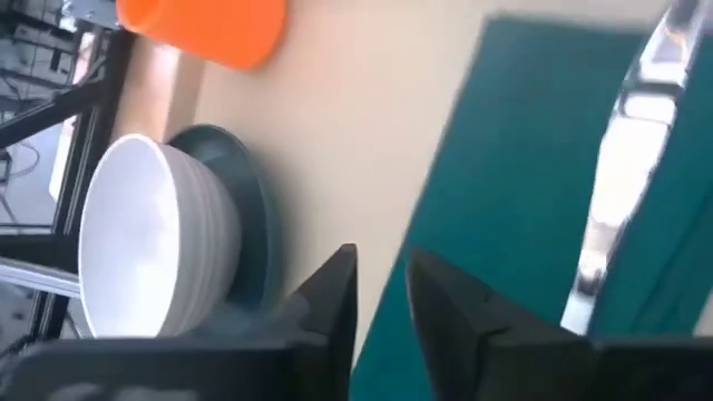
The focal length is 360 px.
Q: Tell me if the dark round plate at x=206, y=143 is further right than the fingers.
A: No
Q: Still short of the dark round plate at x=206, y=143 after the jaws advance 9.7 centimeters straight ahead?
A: Yes
